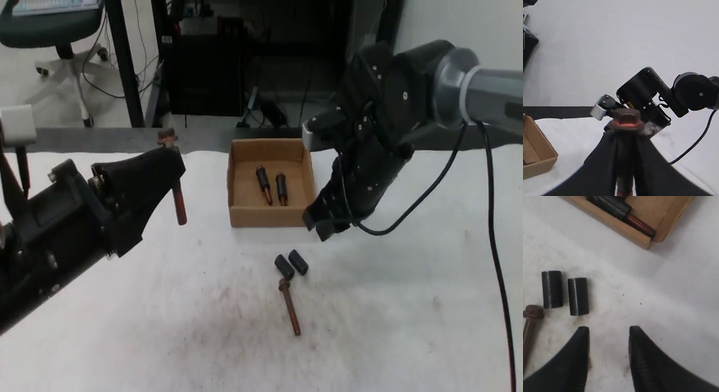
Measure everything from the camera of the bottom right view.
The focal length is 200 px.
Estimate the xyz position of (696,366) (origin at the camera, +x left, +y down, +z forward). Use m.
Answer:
(-0.070, 0.067, 0.197)

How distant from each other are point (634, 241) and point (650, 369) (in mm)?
121

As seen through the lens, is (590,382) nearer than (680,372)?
No

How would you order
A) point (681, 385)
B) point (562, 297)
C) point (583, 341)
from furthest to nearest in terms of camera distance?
point (562, 297) → point (583, 341) → point (681, 385)

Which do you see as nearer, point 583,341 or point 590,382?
point 583,341

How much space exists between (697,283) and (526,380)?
0.549 ft

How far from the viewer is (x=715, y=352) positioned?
0.643 feet

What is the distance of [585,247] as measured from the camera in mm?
192

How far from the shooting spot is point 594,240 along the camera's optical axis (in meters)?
0.19

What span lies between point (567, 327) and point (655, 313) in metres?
0.09

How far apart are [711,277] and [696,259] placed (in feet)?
0.07

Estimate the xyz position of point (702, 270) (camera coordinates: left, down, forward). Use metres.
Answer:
(-0.076, -0.022, 0.191)

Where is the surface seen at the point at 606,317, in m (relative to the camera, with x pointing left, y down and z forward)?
(0.014, 0.023, 0.196)

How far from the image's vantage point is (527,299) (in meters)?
0.20

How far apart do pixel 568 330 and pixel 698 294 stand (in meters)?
0.13

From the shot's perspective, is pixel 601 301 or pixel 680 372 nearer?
pixel 680 372

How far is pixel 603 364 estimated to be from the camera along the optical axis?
7.83 inches

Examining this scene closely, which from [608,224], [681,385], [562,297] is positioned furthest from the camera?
[562,297]

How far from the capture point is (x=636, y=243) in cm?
17.8

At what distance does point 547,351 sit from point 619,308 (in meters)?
0.08

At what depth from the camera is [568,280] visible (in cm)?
18.0

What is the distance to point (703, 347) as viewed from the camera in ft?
0.64

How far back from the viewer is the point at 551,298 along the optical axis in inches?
7.08
